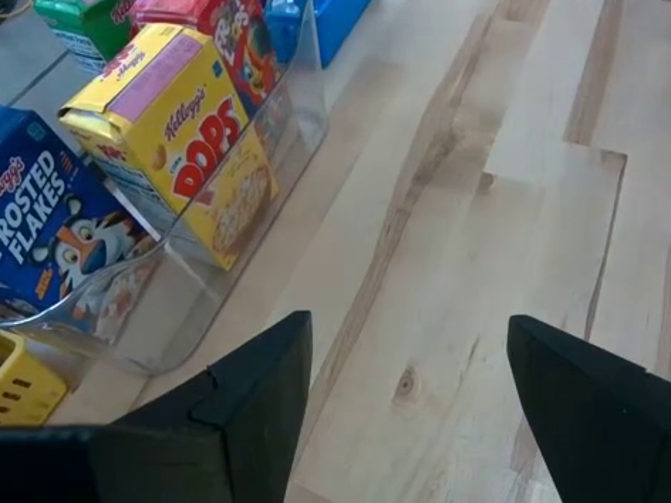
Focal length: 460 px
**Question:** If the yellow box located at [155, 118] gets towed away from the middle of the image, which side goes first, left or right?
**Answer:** left

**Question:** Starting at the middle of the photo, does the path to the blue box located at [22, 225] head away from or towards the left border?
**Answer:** towards

